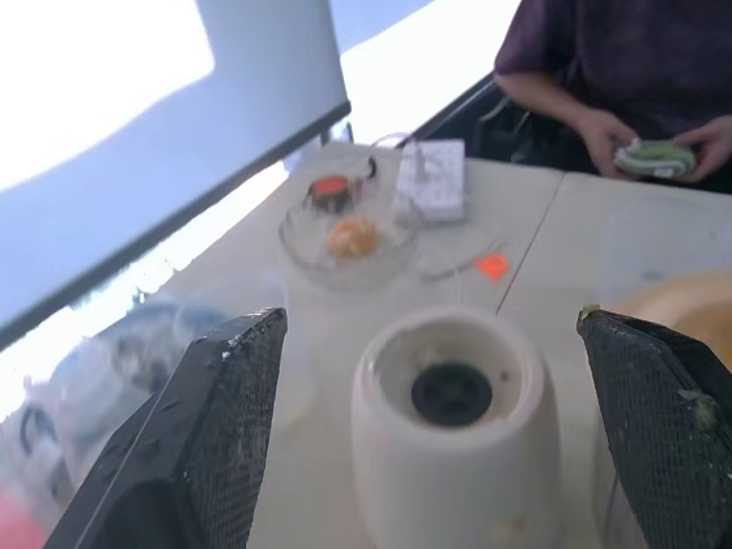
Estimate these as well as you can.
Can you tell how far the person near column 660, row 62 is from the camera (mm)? 815 mm
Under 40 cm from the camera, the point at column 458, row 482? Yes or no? yes
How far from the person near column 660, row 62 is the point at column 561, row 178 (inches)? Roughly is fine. 12 in
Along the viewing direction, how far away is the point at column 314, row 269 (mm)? 589 mm
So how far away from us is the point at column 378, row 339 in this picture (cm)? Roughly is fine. 31 cm
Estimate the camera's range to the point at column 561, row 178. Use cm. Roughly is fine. 71 cm
